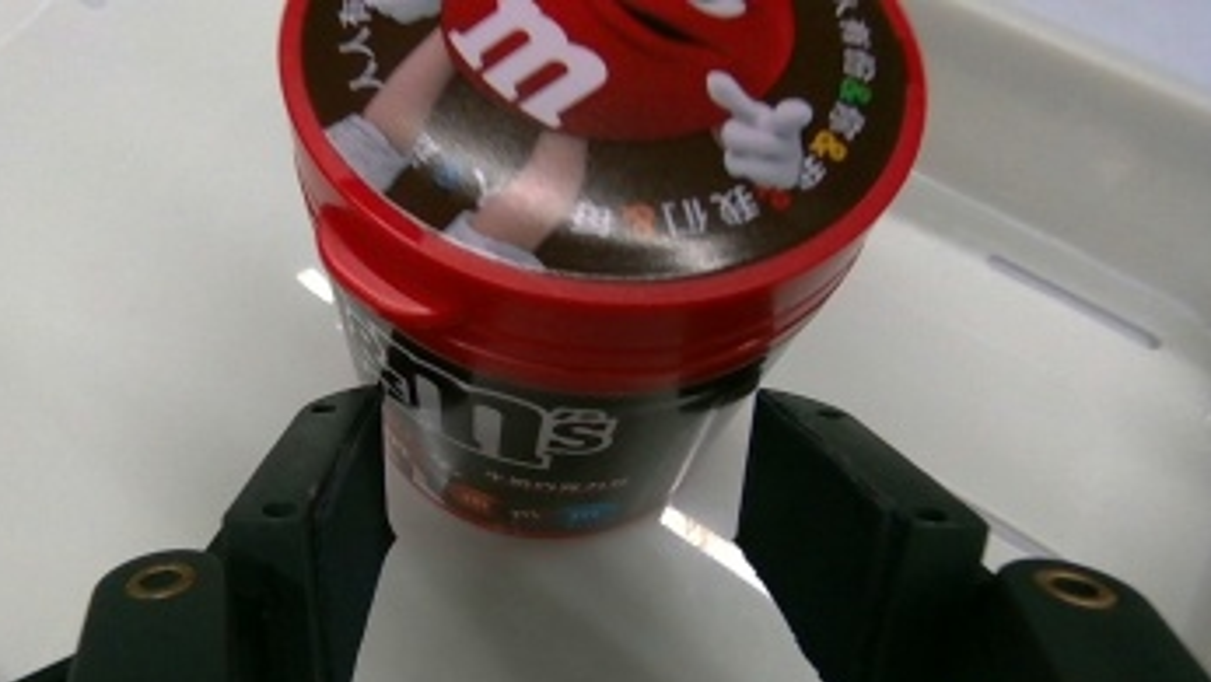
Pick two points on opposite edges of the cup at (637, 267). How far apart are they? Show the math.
Physical span ≈ 5.4 cm
Opposite edges: (327, 267), (848, 267)
Apparent span = 848 − 327 = 521 px
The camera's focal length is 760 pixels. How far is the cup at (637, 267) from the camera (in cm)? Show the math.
Distance from the camera = focal length × physical span ÷ apparent span = 760 × 5.4 ÷ 521 = 7.9 cm
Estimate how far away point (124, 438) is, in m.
0.14
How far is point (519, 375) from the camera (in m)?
0.08
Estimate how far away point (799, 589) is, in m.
0.09
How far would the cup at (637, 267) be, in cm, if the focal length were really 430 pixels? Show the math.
Distance from the camera = focal length × physical span ÷ apparent span = 430 × 5.4 ÷ 521 = 4.5 cm
